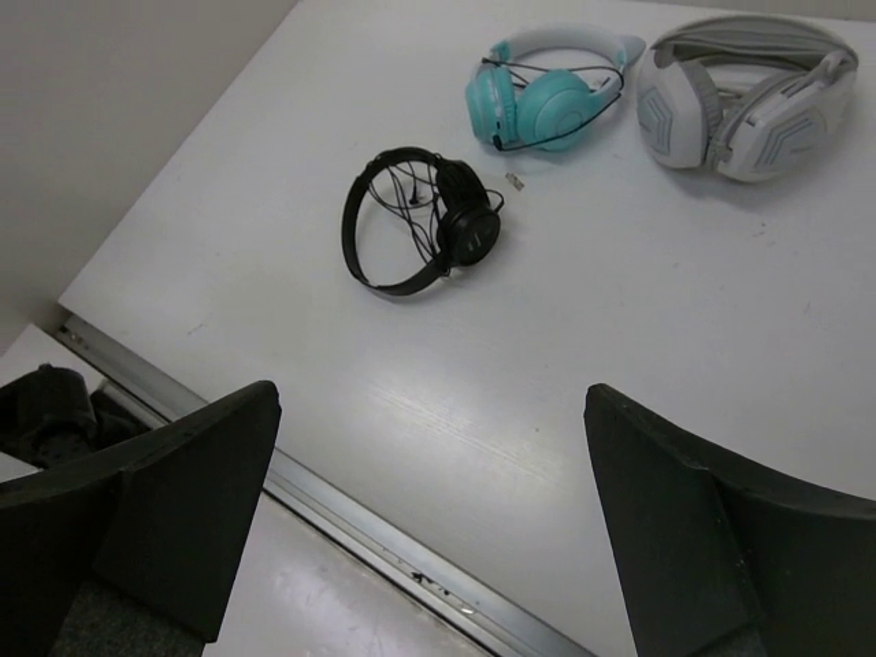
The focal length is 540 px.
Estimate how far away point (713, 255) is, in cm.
51.1
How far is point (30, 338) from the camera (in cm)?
72.0
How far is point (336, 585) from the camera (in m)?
0.476
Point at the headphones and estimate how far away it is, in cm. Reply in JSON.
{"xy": [753, 133], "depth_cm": 45.6}
